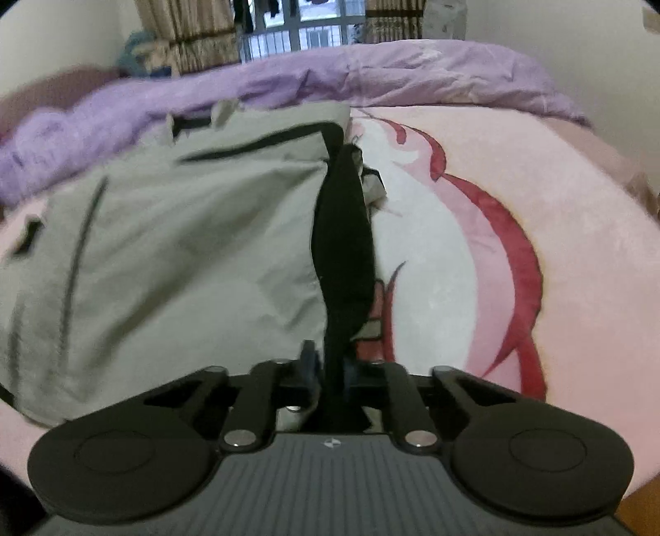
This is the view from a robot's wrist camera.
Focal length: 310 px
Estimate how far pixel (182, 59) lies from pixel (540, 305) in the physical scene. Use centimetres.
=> ~270.0cm.
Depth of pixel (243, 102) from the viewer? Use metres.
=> ~0.534m.
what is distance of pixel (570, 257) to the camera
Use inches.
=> ~7.9in.
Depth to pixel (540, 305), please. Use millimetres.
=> ~175mm.
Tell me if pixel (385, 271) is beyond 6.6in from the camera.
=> Yes.
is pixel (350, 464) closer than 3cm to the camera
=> No.
